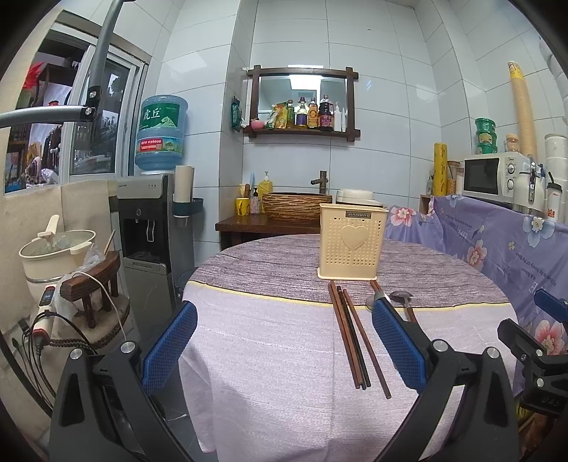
From the lens, the point at <204, 354> is about 22.4 cm away.
From the lens, the point at <234, 292> is about 38.4 cm away.
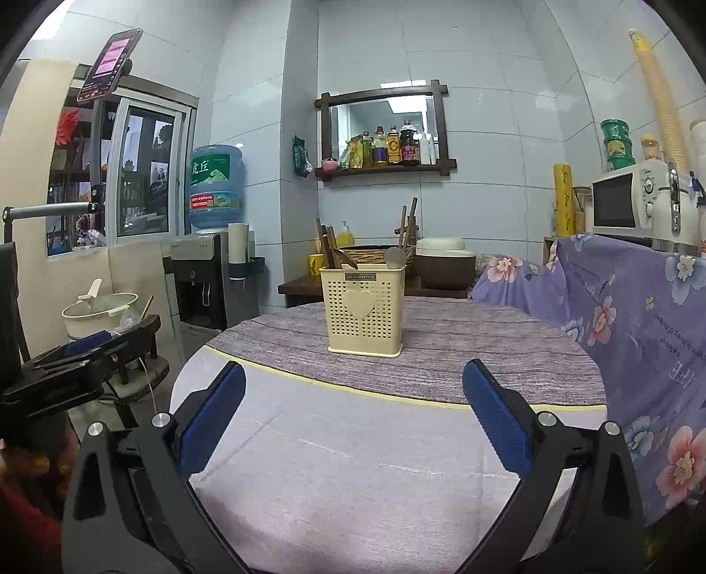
From the lens, the point at <267, 212> is about 118.3 cm away.
From the lens, the point at <260, 220> is about 120.0 cm away.
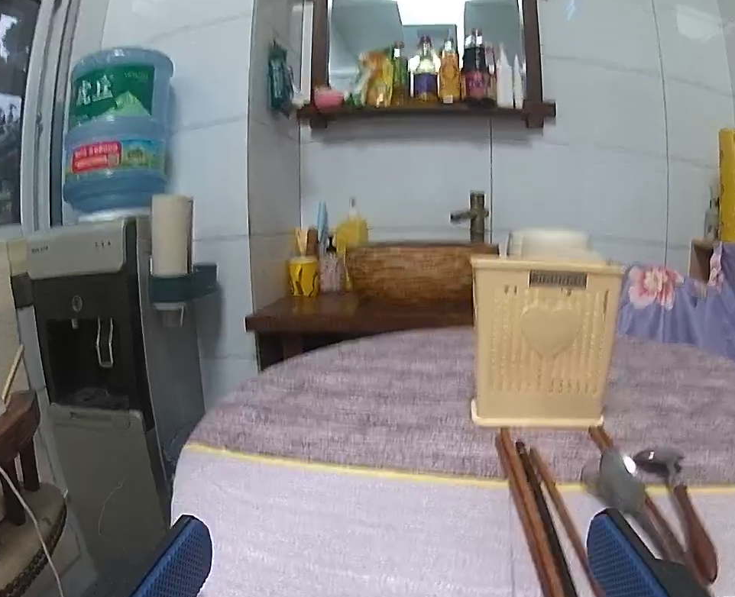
From the lens, the point at <342, 484> is about 32.7 cm away.
From the lens, the point at <725, 534> is about 21.4 cm away.
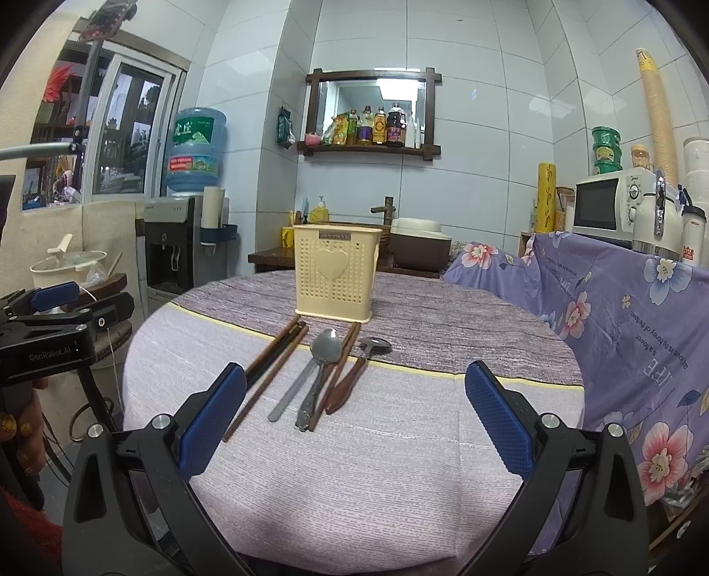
From the lens, the point at <269, 456> is about 17.1 cm away.
From the lens, the point at <418, 281> is about 76.7 cm away.
